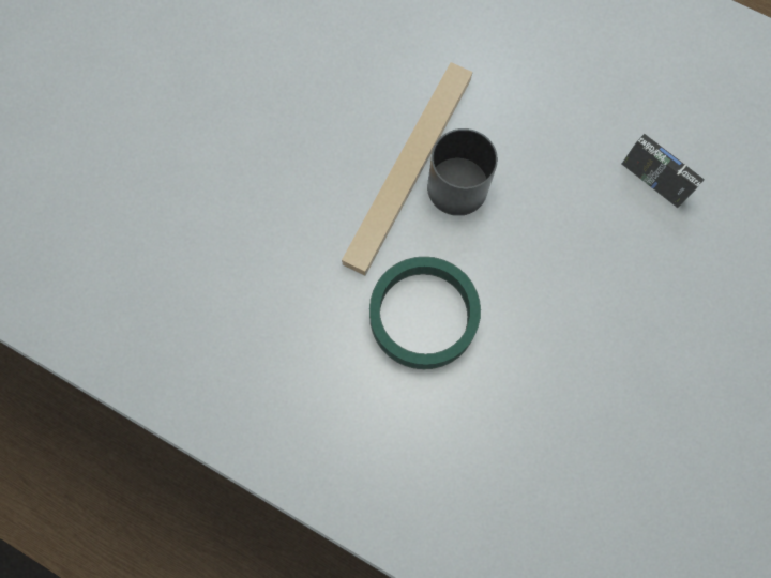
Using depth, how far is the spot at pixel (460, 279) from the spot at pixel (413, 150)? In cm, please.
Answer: 13
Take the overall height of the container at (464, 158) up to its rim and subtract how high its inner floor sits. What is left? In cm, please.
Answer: 5
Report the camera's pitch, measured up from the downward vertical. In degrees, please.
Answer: 16
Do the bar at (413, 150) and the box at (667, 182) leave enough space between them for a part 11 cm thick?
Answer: yes
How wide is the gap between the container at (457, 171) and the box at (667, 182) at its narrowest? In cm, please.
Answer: 13
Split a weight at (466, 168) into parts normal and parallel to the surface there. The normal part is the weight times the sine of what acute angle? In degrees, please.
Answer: 90
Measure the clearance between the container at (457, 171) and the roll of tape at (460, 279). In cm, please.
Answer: 5
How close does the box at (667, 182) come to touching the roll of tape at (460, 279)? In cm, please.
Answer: 19
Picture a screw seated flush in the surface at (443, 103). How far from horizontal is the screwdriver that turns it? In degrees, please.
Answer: 90
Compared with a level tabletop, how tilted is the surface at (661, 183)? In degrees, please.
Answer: 90
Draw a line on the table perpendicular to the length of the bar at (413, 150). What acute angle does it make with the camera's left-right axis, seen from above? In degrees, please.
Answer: 26
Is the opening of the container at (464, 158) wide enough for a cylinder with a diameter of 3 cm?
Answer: yes
